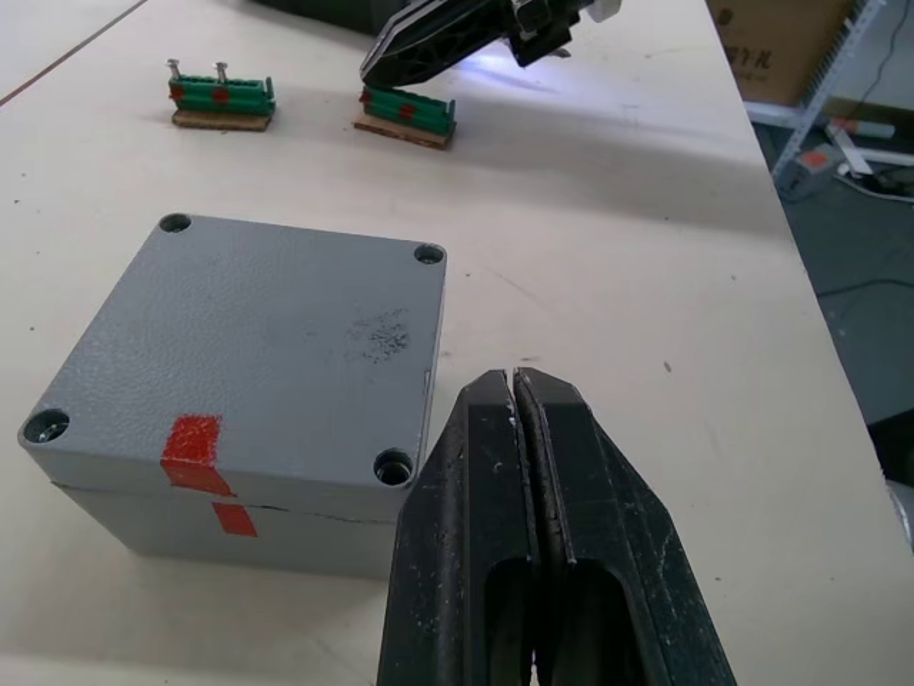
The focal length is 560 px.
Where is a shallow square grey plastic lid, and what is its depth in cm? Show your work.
Position in the image: (273, 336)
Edge pixels: (58, 371), (428, 415)
Size in pixels = sqrt((428 - 58)^2 + (415 - 371)^2) = 373 px
Physical size: about 7.6 cm
Distance from the camera = focal length * physical size / size in pixels = 560 * 7.6 / 373 = 11.4 cm
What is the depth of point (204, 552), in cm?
13.7
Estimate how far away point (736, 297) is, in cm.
23.2
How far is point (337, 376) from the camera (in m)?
0.120
